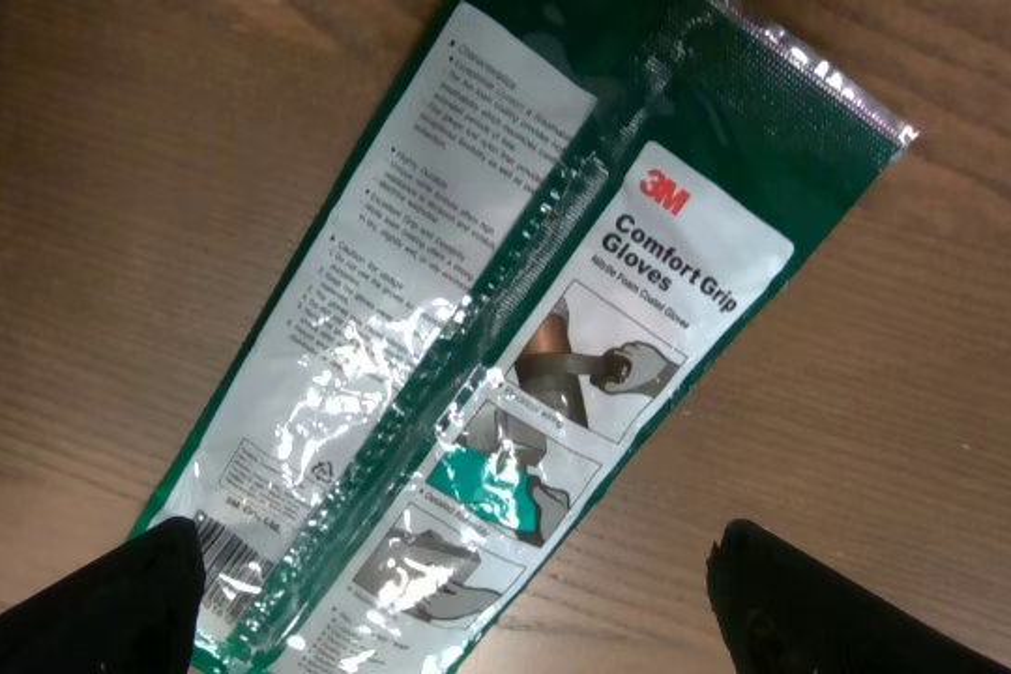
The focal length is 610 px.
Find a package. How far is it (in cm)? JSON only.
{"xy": [620, 152], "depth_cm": 18.9}
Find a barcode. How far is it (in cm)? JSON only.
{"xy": [236, 568], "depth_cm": 24.1}
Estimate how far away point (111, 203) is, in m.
0.20
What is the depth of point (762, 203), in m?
0.19
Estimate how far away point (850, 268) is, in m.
0.20
